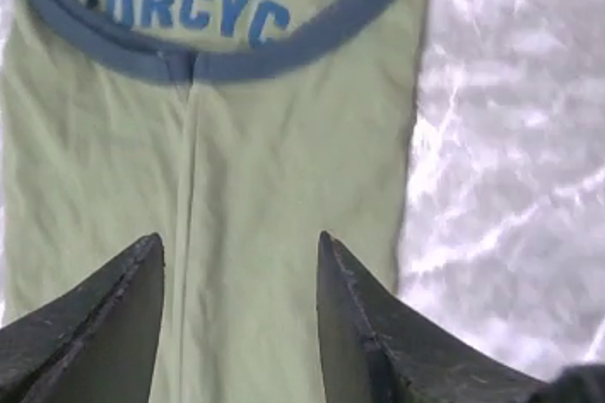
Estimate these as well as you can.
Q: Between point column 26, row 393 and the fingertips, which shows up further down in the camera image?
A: Point column 26, row 393 is further down in the camera image.
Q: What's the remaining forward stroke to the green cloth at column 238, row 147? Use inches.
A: Close to 6.1 inches.
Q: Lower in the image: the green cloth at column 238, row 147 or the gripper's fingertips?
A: The gripper's fingertips are lower in the image.
